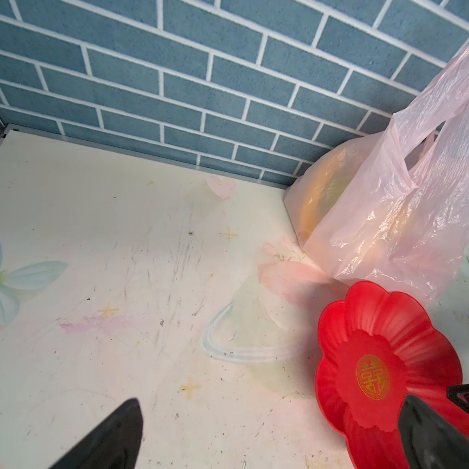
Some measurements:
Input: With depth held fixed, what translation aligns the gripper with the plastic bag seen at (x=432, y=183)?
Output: right: 23.8cm and up: 0.3cm
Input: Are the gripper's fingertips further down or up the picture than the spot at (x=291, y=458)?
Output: up
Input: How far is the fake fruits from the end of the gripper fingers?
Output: 38.1cm
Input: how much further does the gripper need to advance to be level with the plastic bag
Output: 31.5cm
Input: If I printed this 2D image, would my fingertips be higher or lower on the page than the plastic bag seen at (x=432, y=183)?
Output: lower
